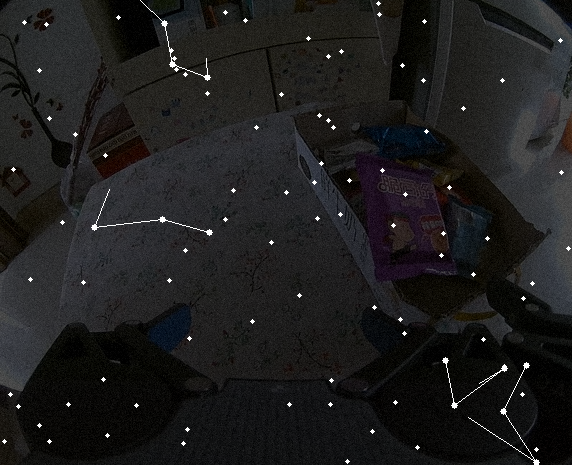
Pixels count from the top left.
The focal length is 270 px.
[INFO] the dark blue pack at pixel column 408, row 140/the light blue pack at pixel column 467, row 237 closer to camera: the light blue pack
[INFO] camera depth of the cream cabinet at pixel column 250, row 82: 412 millimeters
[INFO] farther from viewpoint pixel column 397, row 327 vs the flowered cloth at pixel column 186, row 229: the flowered cloth at pixel column 186, row 229
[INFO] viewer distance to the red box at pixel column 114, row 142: 569 millimeters
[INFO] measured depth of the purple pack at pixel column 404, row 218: 205 millimeters
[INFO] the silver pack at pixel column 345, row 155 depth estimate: 296 millimeters
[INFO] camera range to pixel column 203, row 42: 329 millimeters
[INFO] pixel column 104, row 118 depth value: 654 millimeters
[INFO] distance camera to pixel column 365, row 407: 51 millimeters
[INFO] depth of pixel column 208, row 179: 394 millimeters
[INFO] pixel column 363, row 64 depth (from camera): 424 millimeters
